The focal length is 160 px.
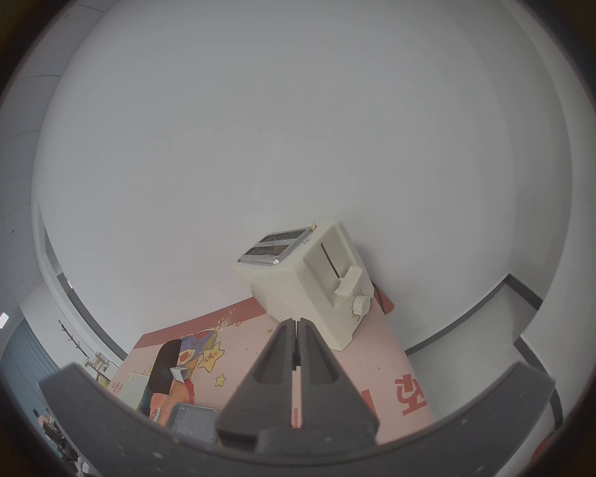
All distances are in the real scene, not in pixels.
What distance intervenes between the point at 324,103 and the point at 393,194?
269 millimetres

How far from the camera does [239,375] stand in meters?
0.24

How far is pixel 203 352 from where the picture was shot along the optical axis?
33.4 cm

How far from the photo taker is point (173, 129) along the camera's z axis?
300mm

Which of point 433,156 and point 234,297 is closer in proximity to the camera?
point 433,156

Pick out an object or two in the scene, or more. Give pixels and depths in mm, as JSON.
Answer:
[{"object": "lever", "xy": [349, 279], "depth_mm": 208}]

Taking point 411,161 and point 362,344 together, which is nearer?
point 362,344

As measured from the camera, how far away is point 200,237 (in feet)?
1.33

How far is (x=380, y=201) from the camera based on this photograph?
369 mm

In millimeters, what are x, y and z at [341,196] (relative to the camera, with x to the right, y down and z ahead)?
(104, -97, 366)

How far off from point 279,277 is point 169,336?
0.68 m

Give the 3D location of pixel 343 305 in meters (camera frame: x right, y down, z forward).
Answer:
(0.062, 0.091, 0.204)

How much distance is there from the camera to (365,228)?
1.303ft

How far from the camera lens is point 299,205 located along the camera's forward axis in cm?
37.3

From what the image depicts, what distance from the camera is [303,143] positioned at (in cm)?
32.4

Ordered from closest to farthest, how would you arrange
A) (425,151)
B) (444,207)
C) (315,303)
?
1. (315,303)
2. (425,151)
3. (444,207)

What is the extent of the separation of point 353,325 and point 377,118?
42.6 cm

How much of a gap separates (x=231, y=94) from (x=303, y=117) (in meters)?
0.18
